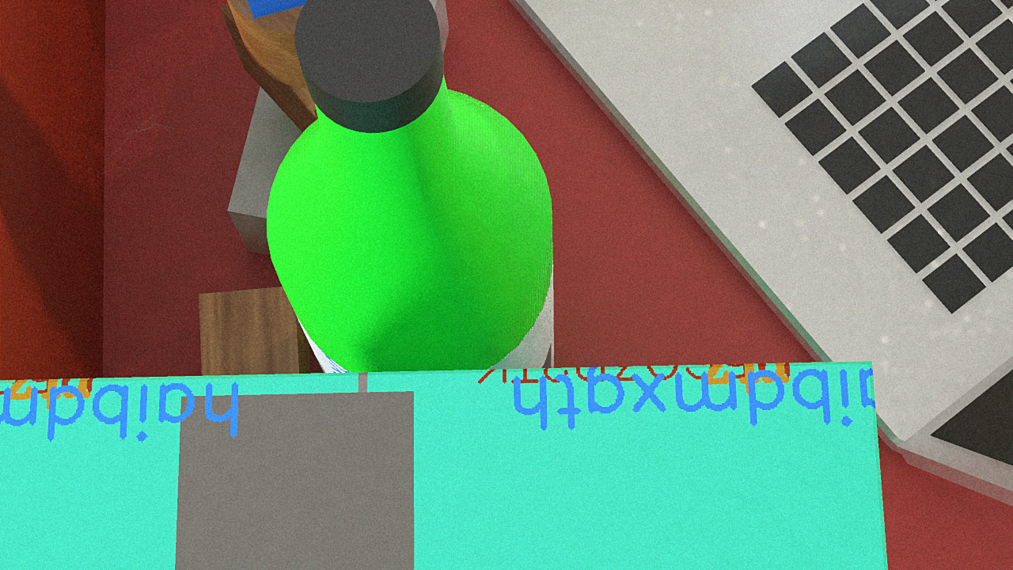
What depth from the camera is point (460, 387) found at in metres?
0.359

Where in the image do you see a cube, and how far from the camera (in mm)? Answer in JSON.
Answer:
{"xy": [251, 334], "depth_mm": 649}

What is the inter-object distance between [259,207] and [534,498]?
1.044 ft

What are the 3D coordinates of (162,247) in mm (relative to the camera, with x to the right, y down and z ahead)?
(-127, -14, 694)

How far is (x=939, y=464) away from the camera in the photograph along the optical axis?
62.5 centimetres

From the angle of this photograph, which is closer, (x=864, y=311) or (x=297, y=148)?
(x=297, y=148)

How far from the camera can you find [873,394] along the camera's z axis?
35.7 centimetres

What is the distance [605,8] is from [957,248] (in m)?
0.157

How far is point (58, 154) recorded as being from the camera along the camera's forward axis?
0.635 meters

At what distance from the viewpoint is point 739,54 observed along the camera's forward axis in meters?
0.698

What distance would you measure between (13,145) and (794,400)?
0.310 meters

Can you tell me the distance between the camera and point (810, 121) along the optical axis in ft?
2.258

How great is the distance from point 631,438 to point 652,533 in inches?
0.72

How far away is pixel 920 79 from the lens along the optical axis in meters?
0.693

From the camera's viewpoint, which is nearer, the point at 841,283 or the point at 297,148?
the point at 297,148

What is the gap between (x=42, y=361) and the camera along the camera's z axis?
1.959ft

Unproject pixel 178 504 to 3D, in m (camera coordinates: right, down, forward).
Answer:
(-0.062, 0.041, 0.354)

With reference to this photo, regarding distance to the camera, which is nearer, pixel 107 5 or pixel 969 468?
pixel 969 468
